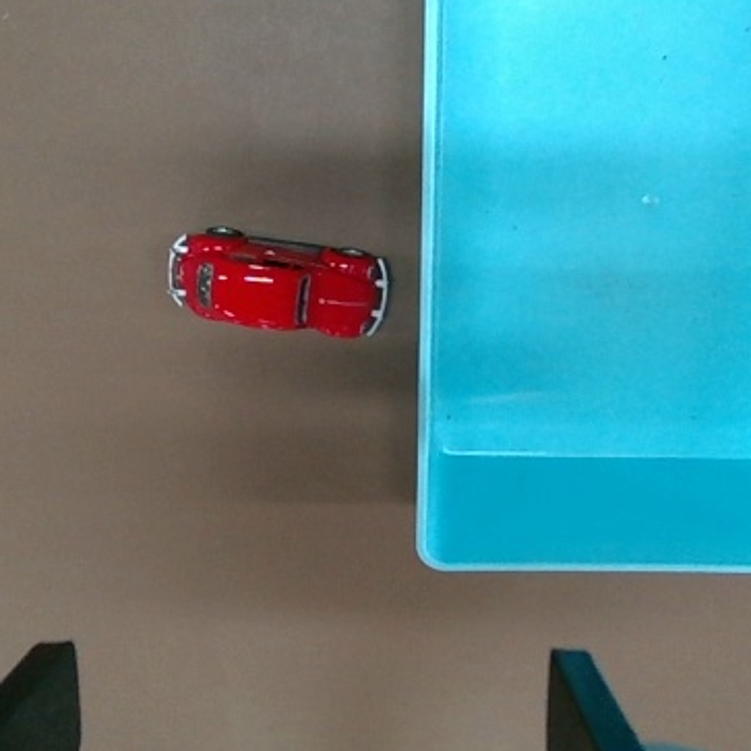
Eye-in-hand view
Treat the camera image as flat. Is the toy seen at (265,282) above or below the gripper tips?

Above

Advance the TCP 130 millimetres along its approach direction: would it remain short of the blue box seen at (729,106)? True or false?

True

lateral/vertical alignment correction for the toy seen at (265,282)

Left 40 millimetres and up 79 millimetres

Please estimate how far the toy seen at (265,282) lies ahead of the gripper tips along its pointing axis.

Around 246 millimetres

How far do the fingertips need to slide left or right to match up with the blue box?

Right 190 millimetres

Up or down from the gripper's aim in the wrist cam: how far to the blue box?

Up 167 millimetres

